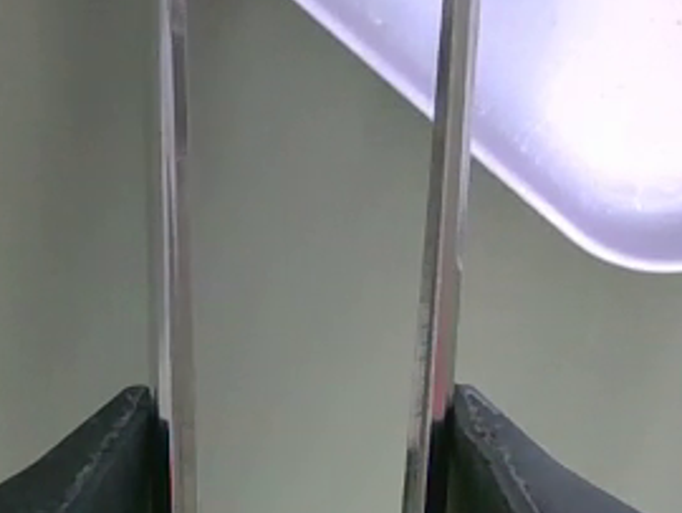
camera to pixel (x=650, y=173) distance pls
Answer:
Along the camera's viewing axis, pixel (x=650, y=173) is 226 mm out.
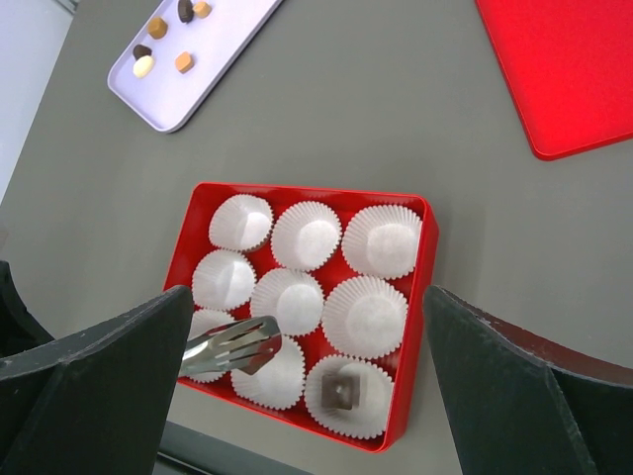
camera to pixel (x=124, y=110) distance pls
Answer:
Along the camera's viewing axis, pixel (x=124, y=110) is 605 mm out.
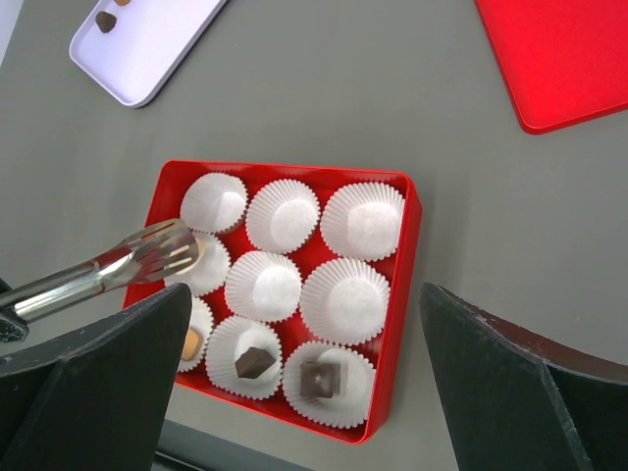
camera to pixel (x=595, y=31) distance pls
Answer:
Along the camera's viewing axis, pixel (x=595, y=31) is 317 mm out.
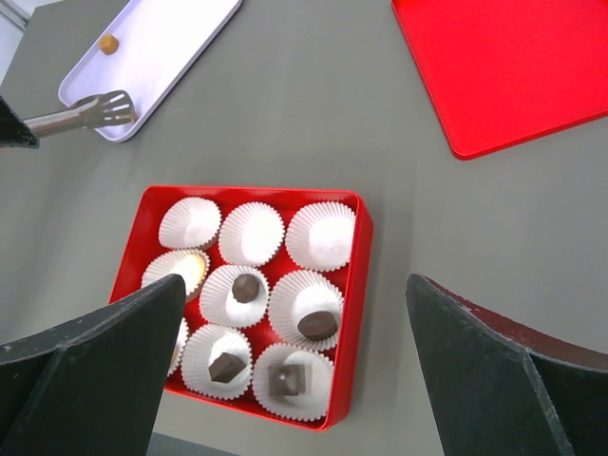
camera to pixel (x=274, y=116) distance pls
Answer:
Along the camera's viewing axis, pixel (x=274, y=116) is 466 mm out.
